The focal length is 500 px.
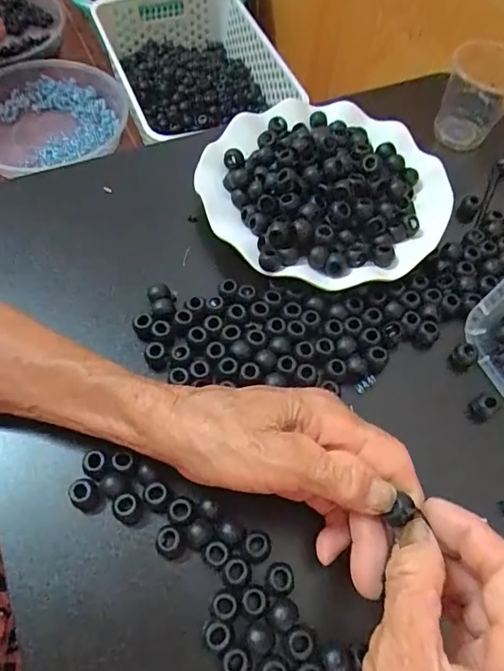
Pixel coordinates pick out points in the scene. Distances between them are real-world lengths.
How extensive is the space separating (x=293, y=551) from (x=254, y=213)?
0.711ft

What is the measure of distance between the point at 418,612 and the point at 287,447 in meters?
0.077

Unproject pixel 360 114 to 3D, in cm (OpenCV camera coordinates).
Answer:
(8.6, -17.7, 39.8)

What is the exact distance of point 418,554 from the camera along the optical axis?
7.60 inches

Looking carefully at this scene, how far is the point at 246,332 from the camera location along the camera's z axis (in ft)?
1.043

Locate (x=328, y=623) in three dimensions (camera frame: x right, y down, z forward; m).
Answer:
(0.041, 0.157, 0.270)

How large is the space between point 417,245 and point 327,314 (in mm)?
86

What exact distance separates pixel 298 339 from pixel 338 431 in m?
0.098

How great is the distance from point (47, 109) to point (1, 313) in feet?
2.095

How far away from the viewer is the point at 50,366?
25.6 cm

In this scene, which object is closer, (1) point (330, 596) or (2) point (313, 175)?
(1) point (330, 596)

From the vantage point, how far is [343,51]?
1.963 ft

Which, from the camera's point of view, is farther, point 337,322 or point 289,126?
point 289,126

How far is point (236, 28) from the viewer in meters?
0.661

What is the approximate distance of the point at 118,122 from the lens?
71.7 cm

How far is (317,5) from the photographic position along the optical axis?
58.5 cm

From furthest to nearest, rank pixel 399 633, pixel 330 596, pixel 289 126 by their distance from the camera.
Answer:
pixel 289 126 → pixel 330 596 → pixel 399 633

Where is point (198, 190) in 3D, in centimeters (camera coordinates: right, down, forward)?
(-3.8, -10.3, 35.3)

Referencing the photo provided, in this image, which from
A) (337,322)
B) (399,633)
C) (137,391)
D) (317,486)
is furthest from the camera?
(337,322)

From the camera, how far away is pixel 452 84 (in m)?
0.403

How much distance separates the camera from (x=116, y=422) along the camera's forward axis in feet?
0.811

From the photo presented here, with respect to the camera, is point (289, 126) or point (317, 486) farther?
point (289, 126)

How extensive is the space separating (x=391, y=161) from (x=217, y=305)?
16.8cm
